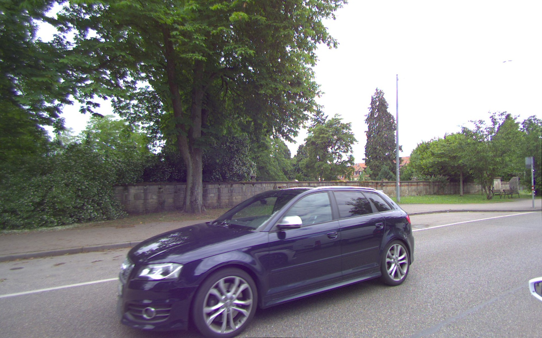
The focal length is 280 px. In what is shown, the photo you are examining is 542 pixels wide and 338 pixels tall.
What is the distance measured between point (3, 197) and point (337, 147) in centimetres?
5523

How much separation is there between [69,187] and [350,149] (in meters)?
51.6

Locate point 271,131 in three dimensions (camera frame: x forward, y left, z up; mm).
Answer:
(15407, 55, 2117)

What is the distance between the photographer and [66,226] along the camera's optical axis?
28.9 ft

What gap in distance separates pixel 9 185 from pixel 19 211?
1389 mm

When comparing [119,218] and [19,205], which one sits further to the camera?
[119,218]

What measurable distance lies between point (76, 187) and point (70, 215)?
0.95m

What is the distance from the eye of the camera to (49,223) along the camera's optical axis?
29.3 ft

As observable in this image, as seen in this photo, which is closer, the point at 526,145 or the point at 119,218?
the point at 119,218

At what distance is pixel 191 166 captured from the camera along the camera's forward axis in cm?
1227

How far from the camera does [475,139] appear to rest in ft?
67.9

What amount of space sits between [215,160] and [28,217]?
8496 millimetres

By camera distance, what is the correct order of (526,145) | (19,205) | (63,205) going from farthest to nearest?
(526,145)
(63,205)
(19,205)

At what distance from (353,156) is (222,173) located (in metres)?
49.3

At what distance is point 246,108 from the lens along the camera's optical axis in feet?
40.3

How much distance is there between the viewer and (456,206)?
15392 mm

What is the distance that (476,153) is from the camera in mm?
20921

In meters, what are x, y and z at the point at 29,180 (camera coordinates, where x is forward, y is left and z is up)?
(8.78, 7.70, -0.30)

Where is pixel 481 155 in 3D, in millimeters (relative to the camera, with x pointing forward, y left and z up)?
(20523, -15413, 1088)

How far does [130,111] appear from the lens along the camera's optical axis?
1528 centimetres

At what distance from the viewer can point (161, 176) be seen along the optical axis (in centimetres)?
1406

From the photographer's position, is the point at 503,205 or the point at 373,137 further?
the point at 373,137

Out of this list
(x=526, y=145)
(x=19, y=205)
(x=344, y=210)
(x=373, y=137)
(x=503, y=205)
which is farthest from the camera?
(x=373, y=137)
